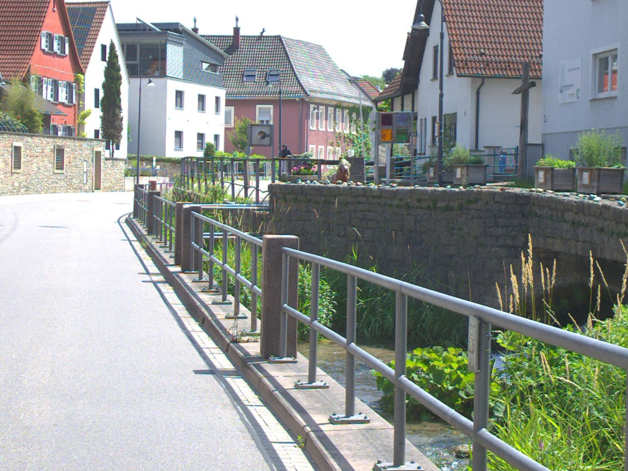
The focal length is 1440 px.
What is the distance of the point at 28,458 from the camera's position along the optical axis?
8387mm

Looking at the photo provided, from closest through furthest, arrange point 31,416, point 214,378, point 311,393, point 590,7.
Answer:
1. point 31,416
2. point 311,393
3. point 214,378
4. point 590,7

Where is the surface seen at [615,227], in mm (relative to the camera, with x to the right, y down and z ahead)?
(3487, -89, 16773)

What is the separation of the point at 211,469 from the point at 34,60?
2713 inches

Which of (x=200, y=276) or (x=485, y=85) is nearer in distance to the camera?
(x=200, y=276)

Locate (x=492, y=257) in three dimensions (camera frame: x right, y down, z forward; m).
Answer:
(2.44, 0.30, 19.80)

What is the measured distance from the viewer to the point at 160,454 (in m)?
8.58

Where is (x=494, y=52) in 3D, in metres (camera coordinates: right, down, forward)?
(6.25, -6.28, 49.94)

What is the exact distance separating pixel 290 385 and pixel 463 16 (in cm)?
4134

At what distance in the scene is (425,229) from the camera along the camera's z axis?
21.0 meters

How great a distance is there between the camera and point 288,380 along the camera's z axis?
1162cm

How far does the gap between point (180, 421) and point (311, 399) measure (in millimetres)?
1054

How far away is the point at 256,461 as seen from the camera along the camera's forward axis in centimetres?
859

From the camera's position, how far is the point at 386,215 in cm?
2174

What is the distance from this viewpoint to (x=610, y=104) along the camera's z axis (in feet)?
127

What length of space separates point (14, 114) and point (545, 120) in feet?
92.0

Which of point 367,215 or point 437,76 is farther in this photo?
point 437,76

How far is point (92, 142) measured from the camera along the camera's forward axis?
75737 millimetres

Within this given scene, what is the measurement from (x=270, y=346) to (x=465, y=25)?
3794 centimetres

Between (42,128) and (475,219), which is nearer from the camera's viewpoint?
(475,219)

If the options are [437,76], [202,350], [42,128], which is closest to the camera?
[202,350]

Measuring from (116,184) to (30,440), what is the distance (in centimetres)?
7098

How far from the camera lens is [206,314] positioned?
18.6 m
